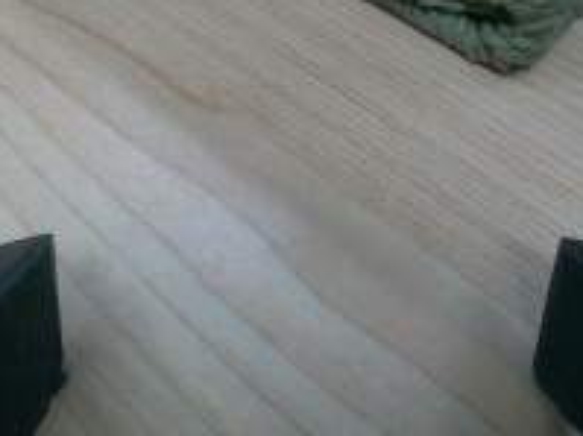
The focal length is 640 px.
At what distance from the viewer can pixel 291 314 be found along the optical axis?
0.107 metres

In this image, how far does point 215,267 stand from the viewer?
0.110m

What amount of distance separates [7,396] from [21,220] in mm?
48

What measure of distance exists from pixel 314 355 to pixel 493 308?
3.1 cm

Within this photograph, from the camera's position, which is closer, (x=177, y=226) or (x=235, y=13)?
(x=177, y=226)

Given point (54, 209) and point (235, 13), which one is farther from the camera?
point (235, 13)

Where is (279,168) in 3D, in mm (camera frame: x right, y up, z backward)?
(-3, 9, -122)

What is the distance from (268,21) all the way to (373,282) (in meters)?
0.065

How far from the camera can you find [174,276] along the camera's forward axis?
4.28 inches

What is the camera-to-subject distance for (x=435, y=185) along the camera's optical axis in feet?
0.399

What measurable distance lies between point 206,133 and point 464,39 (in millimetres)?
56

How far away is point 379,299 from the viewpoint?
0.109 meters

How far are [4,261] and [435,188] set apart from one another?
0.253 feet

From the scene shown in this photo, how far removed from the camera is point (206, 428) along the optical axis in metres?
0.096

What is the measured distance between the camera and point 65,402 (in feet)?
0.315

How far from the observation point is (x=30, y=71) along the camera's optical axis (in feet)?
0.428

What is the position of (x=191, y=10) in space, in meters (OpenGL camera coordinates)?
(-0.022, 0.046, -0.142)

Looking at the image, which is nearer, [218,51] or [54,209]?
[54,209]

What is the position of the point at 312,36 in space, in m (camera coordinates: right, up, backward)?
(0.004, 0.039, -0.140)

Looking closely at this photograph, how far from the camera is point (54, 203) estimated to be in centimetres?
11.5

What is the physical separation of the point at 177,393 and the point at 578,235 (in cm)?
7.6
